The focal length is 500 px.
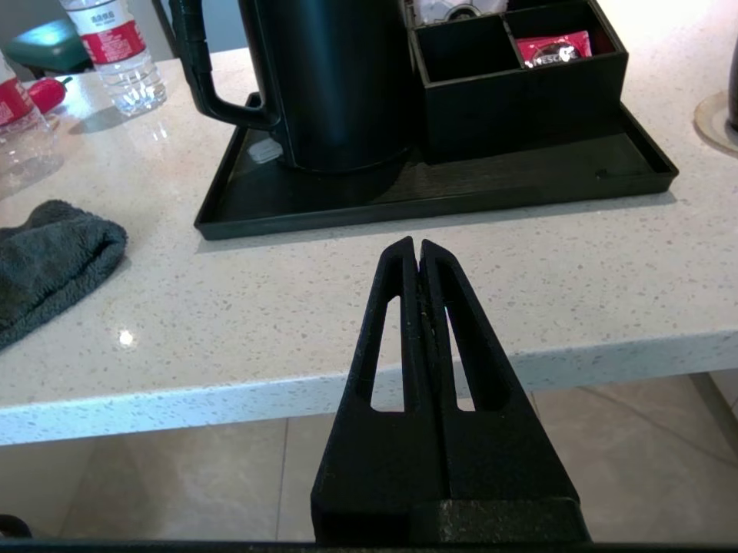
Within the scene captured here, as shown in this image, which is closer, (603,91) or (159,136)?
(603,91)

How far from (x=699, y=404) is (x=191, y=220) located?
1.21 metres

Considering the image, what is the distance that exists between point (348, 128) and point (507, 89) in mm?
134

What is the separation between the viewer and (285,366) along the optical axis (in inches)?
11.57

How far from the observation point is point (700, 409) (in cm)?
113.0

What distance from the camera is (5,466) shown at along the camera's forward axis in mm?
1073

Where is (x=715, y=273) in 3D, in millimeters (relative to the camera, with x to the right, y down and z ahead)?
(209, -2, 297)

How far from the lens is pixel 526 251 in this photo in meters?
0.33

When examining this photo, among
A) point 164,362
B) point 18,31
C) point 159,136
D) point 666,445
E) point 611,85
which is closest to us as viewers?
point 164,362

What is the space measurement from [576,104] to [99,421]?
1.415 feet

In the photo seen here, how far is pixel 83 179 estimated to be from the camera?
0.51 metres

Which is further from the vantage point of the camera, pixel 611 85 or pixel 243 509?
pixel 243 509

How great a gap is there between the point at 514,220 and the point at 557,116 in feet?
0.42

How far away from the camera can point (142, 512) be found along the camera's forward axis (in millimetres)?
1191

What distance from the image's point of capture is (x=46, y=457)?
3.997 feet

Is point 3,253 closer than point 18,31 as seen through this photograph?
Yes

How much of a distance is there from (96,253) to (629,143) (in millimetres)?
431

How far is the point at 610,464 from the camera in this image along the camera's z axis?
108.5cm

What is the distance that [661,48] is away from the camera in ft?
1.74

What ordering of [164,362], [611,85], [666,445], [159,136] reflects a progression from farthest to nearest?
[666,445] > [159,136] > [611,85] > [164,362]

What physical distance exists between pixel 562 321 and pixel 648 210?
0.13 metres

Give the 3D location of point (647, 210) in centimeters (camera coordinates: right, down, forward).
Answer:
(19.7, -4.7, 34.9)

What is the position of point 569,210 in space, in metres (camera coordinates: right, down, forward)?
(0.146, -0.048, 0.362)
